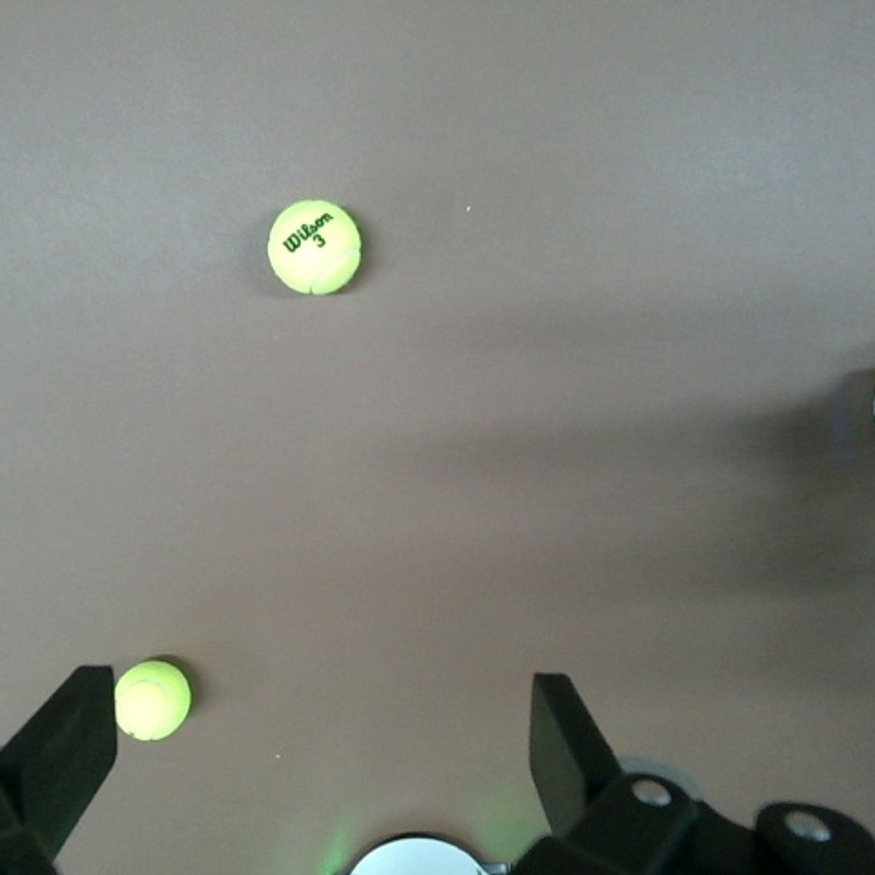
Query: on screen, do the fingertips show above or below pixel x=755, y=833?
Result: above
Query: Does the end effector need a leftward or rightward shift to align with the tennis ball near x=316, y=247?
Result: left
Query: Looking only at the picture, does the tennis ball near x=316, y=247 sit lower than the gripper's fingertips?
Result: no
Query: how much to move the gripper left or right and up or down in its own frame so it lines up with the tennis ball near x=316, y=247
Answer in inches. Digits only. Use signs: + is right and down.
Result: -1.1, -6.8
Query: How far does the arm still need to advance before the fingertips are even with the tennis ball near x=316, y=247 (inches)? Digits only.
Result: 14.0
